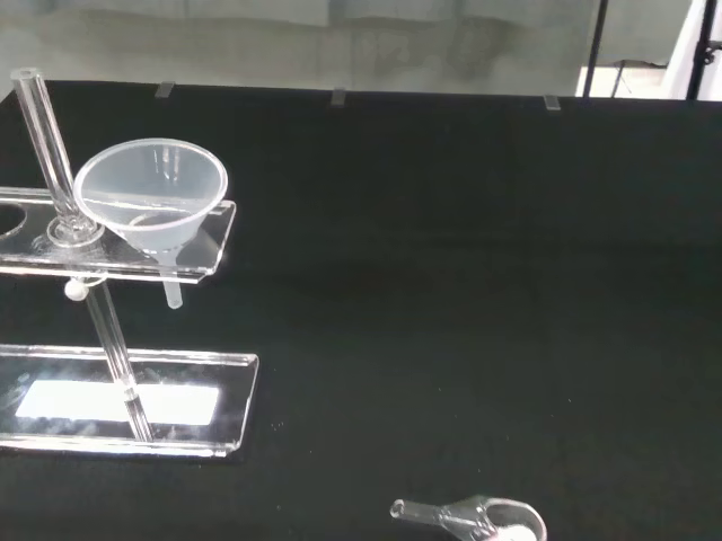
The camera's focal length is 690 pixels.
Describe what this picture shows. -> A translucent plastic funnel sits in a clear stand on a black surface, with a small clear glass piece near the bottom edge.
Who's farther from the camera here, the funnel @ [151, 201] or the stand @ [125, 393]? -> The stand.
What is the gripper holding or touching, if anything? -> No gripper is visible in the photo, and nothing is seen being held.
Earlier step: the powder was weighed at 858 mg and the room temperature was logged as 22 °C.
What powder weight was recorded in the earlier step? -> The recorded powder weight was 858 mg.
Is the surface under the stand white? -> No, the surface is black.
Which lies at a shorter distance from the camera: the spot at pixel [434, 46] or the spot at pixel [521, 122]? -> The spot at pixel [521, 122].
